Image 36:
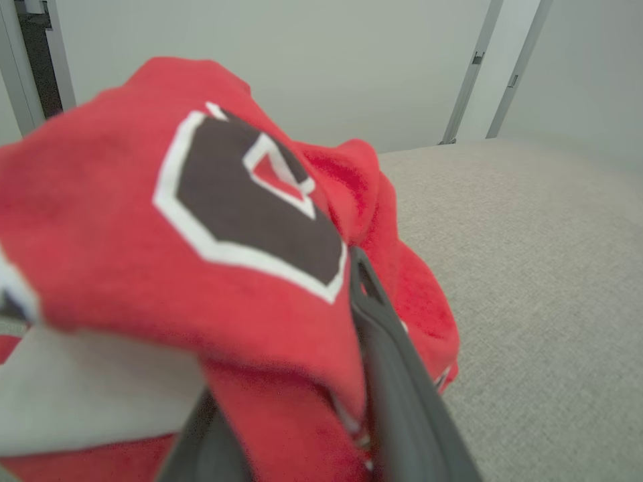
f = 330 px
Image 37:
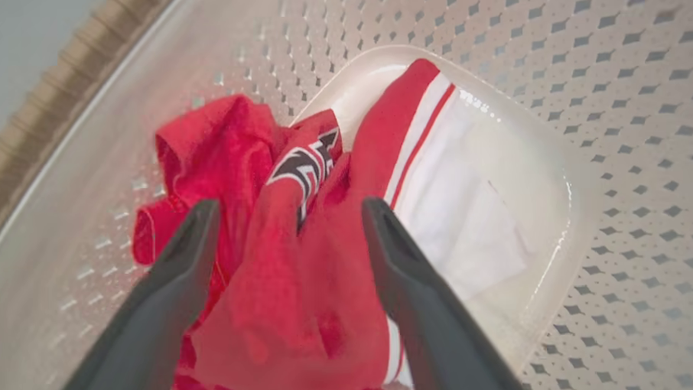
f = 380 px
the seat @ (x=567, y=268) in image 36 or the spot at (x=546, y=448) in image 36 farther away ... The seat @ (x=567, y=268) in image 36
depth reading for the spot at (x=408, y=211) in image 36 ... 0.327 m
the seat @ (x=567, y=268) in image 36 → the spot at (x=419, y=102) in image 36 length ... 0.773 m
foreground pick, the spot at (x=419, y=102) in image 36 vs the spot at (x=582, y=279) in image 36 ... The spot at (x=582, y=279) in image 36
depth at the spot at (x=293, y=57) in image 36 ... 0.624 m
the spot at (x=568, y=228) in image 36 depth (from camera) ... 0.350 m
